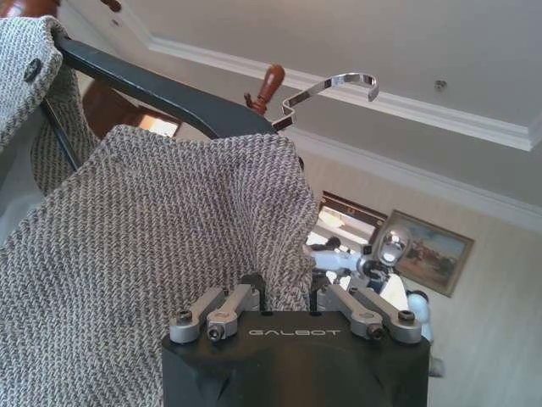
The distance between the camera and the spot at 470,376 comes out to two hundred ninety-four centimetres.
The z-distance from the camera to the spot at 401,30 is two hundred twelve centimetres.
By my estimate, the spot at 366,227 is three hundred fifty-four centimetres from the camera.
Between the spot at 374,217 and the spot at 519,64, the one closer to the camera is the spot at 519,64.
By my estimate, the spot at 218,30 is three hundred thirteen centimetres from the camera.
